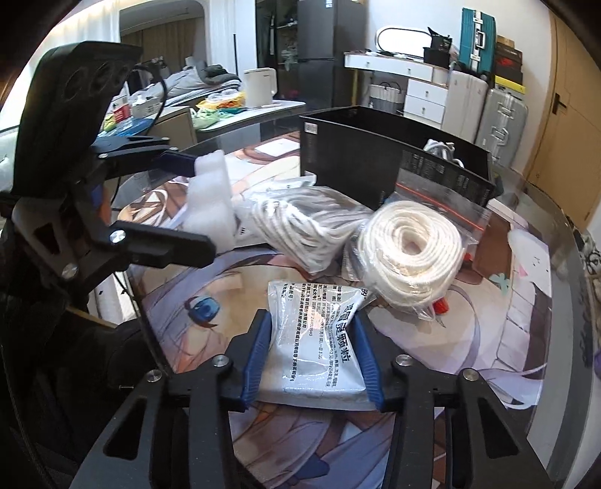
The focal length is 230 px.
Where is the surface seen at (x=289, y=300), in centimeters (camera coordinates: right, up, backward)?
(-1.2, -2.2, -12.5)

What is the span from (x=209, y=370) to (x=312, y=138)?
199 mm

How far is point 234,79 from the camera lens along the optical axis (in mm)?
1477

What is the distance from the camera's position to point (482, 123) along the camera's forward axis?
1.138m

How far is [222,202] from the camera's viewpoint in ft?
0.366

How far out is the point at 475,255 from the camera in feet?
0.564

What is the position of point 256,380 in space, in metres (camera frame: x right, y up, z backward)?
(-0.021, -0.046, -0.079)

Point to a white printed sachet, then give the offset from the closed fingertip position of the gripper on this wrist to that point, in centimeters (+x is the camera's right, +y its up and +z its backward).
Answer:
[319,338], offset (0.3, -0.2, 1.9)

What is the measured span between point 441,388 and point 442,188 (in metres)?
0.133

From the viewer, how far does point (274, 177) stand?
0.247 metres

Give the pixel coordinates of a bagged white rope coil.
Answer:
(409, 252)

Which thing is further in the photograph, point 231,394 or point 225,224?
point 225,224

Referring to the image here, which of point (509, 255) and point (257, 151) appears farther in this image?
point (257, 151)

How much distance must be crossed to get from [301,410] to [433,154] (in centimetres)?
17.8

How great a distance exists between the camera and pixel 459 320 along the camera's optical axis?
0.430ft

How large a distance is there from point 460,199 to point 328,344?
13.2 centimetres

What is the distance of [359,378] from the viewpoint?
0.092 metres

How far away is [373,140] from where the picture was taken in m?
0.157
